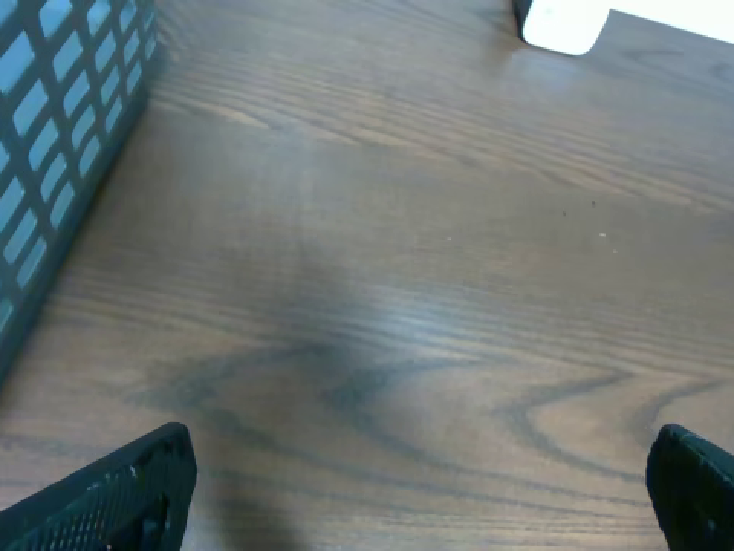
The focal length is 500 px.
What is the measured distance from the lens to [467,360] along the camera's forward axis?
33.1cm

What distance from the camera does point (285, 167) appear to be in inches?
15.20

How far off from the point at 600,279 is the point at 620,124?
0.21 m

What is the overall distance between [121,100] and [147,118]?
0.06 metres

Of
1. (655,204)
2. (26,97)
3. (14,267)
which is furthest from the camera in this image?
(655,204)

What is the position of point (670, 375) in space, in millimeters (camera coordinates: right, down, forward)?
(231, 76, 354)

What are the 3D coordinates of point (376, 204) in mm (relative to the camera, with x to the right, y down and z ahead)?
(9, -55, 384)

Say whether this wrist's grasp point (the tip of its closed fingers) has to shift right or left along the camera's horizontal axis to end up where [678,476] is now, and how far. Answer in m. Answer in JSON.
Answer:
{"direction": "right", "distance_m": 0.043}

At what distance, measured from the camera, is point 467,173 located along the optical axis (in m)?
0.42

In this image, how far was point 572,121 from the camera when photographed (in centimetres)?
48.7

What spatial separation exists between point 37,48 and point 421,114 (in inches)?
11.79

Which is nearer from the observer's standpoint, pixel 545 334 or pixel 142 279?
pixel 142 279

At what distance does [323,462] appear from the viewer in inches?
11.17

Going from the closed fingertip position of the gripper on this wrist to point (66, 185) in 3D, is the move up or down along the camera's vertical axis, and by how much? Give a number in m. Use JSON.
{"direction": "up", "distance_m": 0.081}

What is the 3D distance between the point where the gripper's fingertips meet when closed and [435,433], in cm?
22.0

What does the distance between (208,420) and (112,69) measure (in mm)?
206

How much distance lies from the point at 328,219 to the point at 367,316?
0.08 m

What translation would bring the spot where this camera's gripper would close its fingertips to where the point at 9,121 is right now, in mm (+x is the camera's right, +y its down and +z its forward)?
(-150, -95, 116)

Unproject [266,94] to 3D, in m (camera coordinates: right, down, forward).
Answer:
(-0.082, -0.151, 0.423)

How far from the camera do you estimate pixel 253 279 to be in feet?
1.09

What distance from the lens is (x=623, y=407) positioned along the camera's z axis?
0.33 metres

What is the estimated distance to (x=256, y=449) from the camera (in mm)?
282

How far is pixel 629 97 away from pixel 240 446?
0.53 meters

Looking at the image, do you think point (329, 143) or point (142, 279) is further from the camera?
point (329, 143)

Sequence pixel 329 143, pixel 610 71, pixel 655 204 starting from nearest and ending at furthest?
pixel 329 143, pixel 655 204, pixel 610 71

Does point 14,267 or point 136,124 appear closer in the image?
point 14,267

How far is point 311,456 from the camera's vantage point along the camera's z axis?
0.28 m
